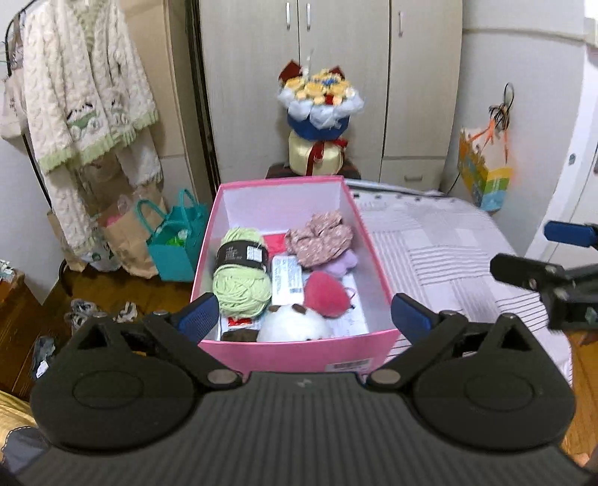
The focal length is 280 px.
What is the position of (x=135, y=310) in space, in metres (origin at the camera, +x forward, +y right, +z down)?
(1.091, -0.773, 0.373)

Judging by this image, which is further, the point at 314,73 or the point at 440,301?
the point at 314,73

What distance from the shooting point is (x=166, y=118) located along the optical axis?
1.07 metres

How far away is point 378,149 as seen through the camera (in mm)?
1159

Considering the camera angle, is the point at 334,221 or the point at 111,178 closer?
the point at 334,221

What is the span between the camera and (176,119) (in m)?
1.08

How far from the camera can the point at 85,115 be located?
640 millimetres

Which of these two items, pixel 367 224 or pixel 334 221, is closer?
pixel 334 221

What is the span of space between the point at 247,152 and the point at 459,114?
97.5cm

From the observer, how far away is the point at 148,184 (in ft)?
3.74

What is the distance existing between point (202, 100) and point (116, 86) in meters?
0.38

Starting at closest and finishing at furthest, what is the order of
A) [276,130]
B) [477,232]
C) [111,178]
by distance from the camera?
[477,232]
[276,130]
[111,178]

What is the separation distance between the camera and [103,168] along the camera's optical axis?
1101mm

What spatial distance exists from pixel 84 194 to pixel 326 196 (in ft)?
4.55

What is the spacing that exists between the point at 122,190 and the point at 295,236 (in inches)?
47.81

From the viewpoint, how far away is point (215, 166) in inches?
51.41

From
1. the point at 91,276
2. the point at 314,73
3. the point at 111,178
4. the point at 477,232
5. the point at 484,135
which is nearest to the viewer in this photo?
the point at 477,232

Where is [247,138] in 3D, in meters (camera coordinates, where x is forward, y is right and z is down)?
(1.070, -0.218, -0.372)

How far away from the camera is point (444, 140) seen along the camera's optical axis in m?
1.15

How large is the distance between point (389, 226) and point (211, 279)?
360 mm

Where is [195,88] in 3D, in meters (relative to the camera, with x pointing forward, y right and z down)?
(1.135, -0.505, -0.671)

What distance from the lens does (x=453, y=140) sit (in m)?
1.14

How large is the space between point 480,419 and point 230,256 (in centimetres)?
33.9
